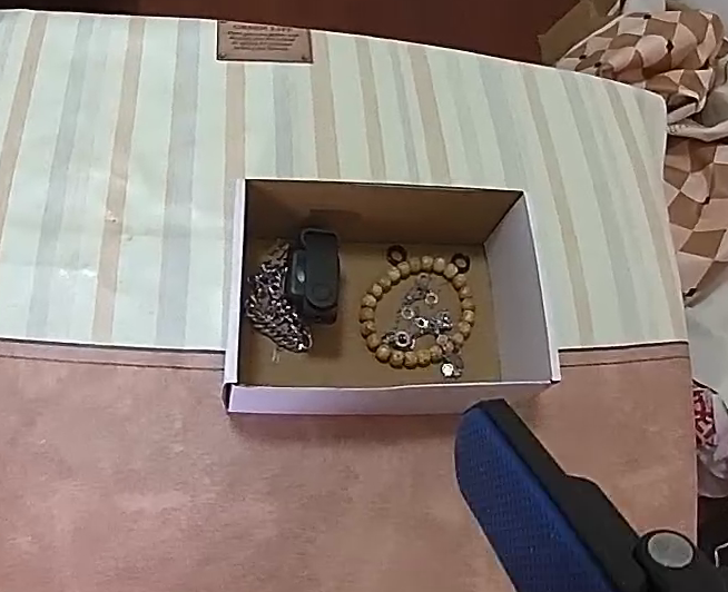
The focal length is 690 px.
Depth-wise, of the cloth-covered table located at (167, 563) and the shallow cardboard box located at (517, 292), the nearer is the cloth-covered table.
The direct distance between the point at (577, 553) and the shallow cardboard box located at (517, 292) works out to 34.6 cm.
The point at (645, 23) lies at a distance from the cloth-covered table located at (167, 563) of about 89.2 cm.
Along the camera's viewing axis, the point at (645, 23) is 86.5 cm out.
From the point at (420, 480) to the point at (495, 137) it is 26.2 cm.
